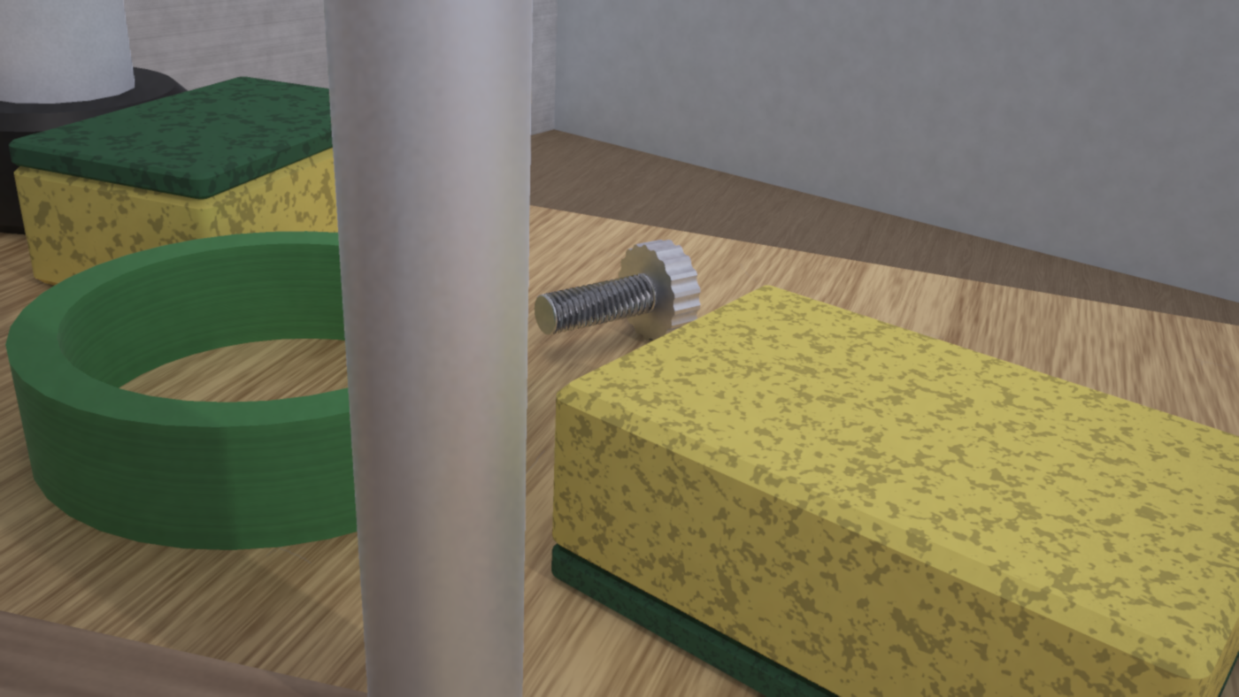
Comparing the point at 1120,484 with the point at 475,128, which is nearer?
the point at 475,128

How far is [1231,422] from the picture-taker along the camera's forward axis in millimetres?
248

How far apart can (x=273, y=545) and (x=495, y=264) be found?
0.328ft

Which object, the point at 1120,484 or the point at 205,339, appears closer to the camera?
the point at 1120,484

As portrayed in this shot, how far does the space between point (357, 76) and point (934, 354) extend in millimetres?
118

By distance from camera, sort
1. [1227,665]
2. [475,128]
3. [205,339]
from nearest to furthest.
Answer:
[475,128] → [1227,665] → [205,339]

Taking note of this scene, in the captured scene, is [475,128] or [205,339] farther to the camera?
[205,339]

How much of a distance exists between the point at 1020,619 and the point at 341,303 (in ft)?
0.58

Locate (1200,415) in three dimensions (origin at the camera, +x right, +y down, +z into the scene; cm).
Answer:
(13.1, 1.5, 25.1)

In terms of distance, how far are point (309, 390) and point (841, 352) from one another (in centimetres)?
11.8

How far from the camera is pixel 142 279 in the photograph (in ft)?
0.78

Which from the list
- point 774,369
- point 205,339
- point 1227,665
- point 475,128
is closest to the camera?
point 475,128

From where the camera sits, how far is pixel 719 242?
338 mm

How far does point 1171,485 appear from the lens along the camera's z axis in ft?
0.50

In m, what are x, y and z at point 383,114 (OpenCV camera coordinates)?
(-0.022, -0.022, 0.102)

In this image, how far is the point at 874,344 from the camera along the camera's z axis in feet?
0.62

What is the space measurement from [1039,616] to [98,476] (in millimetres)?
148

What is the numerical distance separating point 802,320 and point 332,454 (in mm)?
84

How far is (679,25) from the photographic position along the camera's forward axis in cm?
350.7

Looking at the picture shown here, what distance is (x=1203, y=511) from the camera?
0.482 ft

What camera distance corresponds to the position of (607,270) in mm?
313

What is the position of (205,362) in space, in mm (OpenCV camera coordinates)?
(-93, 3, 250)

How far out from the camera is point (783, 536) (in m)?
0.15
